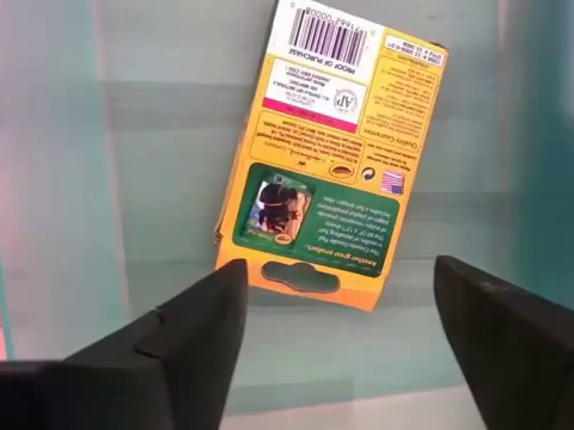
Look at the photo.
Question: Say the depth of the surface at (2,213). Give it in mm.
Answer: Close to 156 mm.

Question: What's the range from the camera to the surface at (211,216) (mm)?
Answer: The surface at (211,216) sits about 162 mm away.

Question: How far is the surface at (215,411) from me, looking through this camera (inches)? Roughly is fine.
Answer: Roughly 3 in.

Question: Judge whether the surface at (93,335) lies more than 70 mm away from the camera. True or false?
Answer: true

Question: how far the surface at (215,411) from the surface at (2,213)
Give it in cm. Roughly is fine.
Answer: Around 13 cm, point to point.

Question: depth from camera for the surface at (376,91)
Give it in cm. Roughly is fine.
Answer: About 15 cm from the camera.

